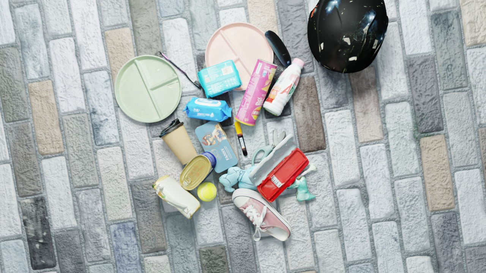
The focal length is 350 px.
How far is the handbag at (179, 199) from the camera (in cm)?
112.3
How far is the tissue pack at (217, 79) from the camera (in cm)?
114.0
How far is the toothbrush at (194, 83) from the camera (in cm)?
119.0
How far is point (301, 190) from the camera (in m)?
1.163
